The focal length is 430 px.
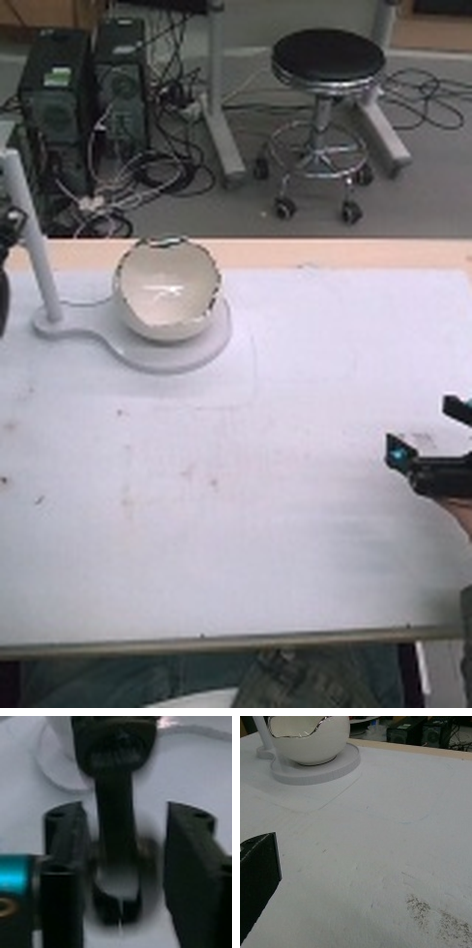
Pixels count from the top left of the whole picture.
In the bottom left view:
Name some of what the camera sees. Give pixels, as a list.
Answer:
- slim black utensil (116, 780)

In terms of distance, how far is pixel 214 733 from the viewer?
28.5cm

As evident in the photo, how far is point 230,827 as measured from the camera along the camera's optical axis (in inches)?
11.47

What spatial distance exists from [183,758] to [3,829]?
131mm

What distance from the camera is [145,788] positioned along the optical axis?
29.2 cm

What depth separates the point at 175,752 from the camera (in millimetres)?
293

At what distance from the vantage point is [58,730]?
0.727 feet

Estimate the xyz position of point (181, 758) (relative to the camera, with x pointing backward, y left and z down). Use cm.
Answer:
(-29.3, -4.3, -5.0)

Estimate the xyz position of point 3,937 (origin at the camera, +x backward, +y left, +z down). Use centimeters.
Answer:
(-6.4, 1.7, 1.6)

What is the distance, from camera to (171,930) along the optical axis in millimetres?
288

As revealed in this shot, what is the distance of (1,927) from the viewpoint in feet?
0.218

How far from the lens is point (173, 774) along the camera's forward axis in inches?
11.50
